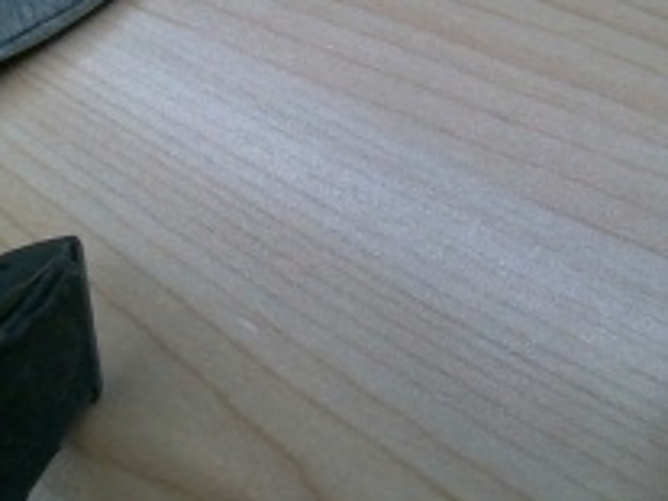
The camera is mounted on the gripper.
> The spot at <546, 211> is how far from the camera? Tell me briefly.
10.5 centimeters from the camera.
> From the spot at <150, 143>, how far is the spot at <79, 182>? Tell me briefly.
Close to 1.2 centimeters.
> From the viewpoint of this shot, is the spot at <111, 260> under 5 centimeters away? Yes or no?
no
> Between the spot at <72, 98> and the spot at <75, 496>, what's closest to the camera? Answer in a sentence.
It looks like the spot at <75, 496> is nearer.
